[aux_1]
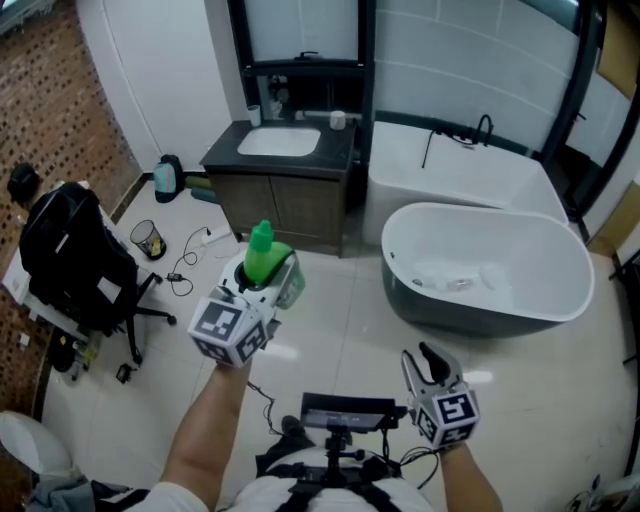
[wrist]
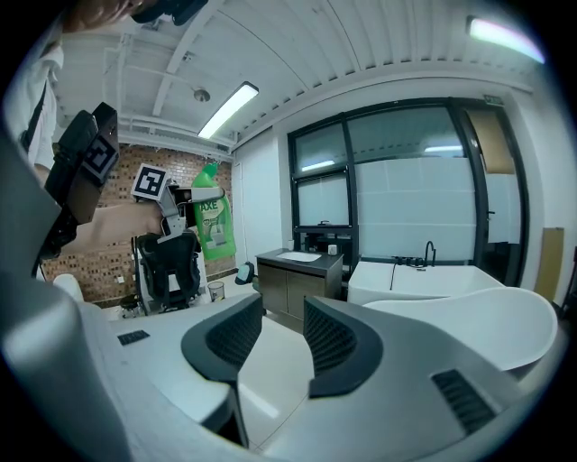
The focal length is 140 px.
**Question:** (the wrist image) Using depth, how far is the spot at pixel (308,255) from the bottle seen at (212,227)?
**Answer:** 3.7 feet

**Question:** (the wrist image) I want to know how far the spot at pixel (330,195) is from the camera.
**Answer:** 5.9 feet

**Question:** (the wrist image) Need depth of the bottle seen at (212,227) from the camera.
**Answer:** 0.9 feet

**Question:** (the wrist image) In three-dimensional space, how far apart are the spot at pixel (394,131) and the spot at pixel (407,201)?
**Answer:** 3.0 feet

